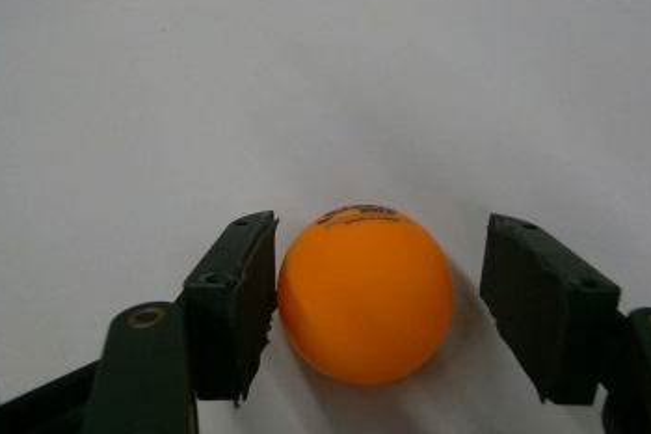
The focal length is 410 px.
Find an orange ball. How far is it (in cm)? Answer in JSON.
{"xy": [365, 298], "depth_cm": 8.2}
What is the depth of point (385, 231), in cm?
8.5
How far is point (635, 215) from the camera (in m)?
0.12
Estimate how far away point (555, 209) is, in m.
0.12
